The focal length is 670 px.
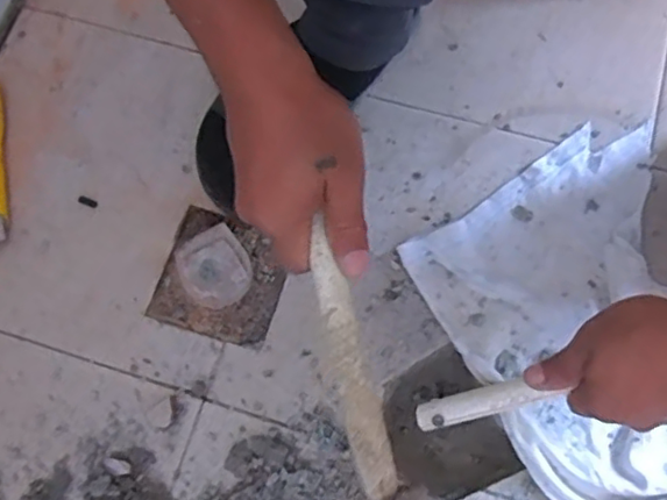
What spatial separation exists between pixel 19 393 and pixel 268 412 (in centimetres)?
20.3

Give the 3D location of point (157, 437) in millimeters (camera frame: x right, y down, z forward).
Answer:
(-138, 147, 529)

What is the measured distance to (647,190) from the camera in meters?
0.575

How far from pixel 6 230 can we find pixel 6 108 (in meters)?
0.122

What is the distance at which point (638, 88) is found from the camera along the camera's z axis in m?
0.616

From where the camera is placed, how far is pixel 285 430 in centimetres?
52.6

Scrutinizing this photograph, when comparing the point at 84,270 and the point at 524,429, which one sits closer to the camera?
the point at 524,429

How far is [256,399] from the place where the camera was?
53.6cm

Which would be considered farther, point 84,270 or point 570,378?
point 84,270

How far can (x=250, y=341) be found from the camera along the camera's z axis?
21.66 inches

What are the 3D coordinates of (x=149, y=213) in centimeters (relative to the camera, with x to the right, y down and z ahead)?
(-16.0, -3.2, 58.1)

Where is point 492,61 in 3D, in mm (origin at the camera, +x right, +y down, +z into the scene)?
(147, -175, 624)

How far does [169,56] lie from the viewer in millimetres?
627

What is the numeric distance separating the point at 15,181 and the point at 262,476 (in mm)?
333

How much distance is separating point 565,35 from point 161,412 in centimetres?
49.0

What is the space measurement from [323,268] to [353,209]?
40 millimetres

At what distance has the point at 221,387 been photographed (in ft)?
1.770

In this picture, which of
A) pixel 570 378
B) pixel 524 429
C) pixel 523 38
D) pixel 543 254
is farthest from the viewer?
pixel 523 38

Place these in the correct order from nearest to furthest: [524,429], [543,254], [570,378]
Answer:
[570,378] → [524,429] → [543,254]

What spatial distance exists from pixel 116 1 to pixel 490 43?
1.195 feet

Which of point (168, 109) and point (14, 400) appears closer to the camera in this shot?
point (14, 400)

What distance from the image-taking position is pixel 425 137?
0.603 m

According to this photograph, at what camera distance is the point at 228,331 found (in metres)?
0.552
